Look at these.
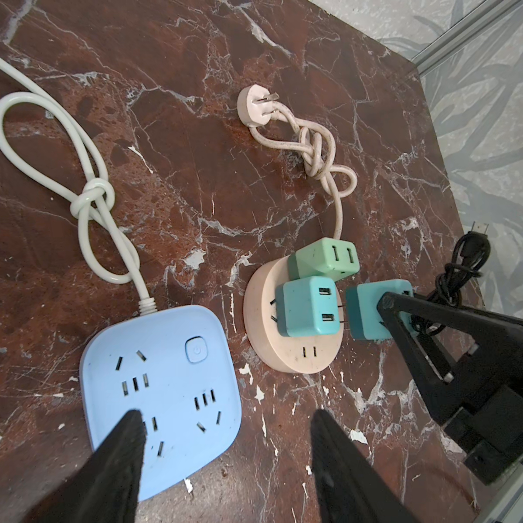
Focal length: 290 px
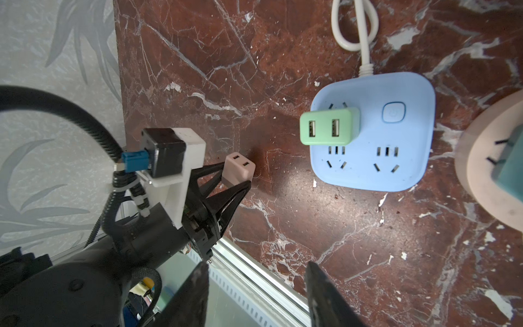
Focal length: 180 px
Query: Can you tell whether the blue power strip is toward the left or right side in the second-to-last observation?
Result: left
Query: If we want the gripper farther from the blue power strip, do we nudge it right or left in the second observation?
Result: left
